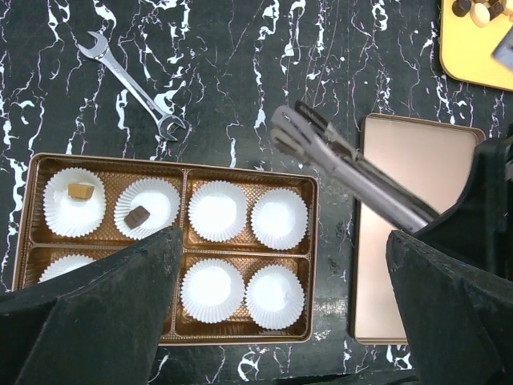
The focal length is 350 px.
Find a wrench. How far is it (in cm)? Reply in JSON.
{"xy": [99, 54], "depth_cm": 43.6}
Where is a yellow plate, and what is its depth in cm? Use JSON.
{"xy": [470, 42], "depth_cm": 55.4}
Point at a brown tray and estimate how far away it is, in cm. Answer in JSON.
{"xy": [42, 246], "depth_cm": 37.1}
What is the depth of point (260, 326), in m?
0.421
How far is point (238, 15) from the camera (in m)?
0.481
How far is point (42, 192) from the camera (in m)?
0.378
